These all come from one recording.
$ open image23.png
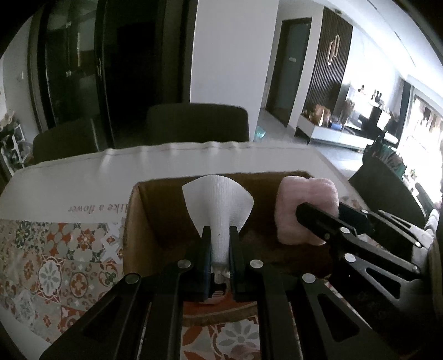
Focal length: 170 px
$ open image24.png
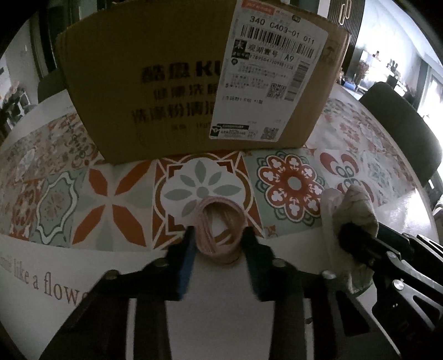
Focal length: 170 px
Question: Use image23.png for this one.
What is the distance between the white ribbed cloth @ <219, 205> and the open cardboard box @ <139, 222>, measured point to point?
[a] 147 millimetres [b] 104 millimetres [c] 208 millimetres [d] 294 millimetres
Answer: [b] 104 millimetres

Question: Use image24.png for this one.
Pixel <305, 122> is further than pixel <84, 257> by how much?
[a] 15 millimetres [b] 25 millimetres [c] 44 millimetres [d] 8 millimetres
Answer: [c] 44 millimetres

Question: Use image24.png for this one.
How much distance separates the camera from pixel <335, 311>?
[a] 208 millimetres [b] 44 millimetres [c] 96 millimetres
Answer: [b] 44 millimetres

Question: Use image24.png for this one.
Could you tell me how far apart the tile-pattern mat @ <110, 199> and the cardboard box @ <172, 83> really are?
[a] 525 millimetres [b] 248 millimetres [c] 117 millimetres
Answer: [c] 117 millimetres

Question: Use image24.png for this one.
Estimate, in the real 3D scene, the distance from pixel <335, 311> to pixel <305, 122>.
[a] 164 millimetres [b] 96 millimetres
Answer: [a] 164 millimetres

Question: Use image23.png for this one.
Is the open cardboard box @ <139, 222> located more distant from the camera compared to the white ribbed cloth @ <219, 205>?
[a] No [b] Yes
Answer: [b] Yes

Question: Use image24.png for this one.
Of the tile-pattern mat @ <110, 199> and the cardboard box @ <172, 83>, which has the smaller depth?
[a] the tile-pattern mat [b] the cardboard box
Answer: [b] the cardboard box

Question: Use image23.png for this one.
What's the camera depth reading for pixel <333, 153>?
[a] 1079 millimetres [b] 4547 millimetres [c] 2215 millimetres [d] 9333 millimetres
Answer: [c] 2215 millimetres

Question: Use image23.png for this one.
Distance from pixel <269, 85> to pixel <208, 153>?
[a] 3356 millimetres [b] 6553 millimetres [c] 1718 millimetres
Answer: [a] 3356 millimetres

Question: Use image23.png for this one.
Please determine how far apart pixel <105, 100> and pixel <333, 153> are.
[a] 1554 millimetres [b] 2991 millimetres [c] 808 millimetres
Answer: [b] 2991 millimetres

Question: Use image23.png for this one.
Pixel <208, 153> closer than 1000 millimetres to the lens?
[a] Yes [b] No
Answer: [a] Yes

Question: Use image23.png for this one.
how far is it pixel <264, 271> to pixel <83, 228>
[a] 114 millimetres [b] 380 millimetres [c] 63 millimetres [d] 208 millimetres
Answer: [b] 380 millimetres

